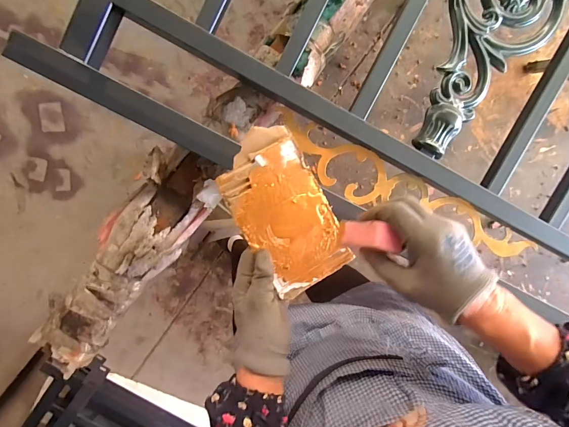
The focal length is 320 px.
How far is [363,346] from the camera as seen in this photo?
440 mm

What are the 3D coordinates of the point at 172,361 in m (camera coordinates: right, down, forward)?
(-0.459, 0.608, 1.335)

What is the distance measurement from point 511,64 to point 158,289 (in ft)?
5.423

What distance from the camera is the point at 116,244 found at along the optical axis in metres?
0.516

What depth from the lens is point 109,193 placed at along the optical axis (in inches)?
49.27

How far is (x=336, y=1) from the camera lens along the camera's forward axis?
495 mm

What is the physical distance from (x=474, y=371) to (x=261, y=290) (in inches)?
12.56

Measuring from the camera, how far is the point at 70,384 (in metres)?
1.156

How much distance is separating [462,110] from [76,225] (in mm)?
1363

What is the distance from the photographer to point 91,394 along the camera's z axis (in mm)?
1074

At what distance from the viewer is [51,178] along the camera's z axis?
1.209 meters

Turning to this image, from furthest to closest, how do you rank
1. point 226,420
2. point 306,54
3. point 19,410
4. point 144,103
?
point 19,410 > point 306,54 > point 144,103 > point 226,420

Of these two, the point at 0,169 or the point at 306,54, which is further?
the point at 0,169

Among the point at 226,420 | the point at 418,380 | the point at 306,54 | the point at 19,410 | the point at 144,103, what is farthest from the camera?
the point at 19,410

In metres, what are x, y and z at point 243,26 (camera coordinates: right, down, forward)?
(-0.148, -0.678, 1.178)

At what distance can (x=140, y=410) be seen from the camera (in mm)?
1161

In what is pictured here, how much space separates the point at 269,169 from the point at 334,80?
0.953 meters

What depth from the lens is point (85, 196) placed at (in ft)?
4.095

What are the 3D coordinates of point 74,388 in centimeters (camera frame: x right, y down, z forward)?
(-75.7, 63.0, 117.1)

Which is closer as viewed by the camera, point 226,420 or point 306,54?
point 226,420

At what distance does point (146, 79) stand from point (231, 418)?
1204 millimetres

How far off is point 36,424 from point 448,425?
1.525m
